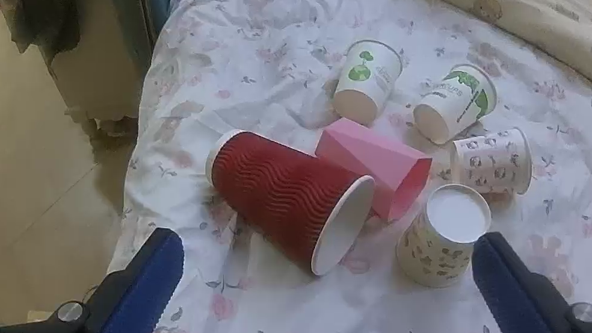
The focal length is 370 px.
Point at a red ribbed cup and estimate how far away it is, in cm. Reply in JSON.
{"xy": [309, 205], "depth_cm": 25.4}
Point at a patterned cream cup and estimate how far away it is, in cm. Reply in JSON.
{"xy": [436, 245], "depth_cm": 25.6}
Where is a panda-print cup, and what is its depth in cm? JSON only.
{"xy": [493, 161], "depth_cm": 32.1}
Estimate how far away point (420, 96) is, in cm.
45.8
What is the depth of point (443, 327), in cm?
25.9
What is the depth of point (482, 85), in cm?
38.6
